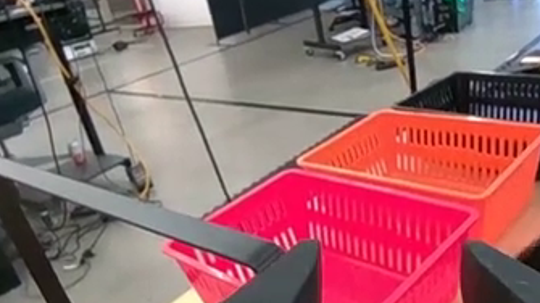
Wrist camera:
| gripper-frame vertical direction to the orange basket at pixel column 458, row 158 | down |
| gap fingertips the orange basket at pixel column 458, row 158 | 33.9 cm |
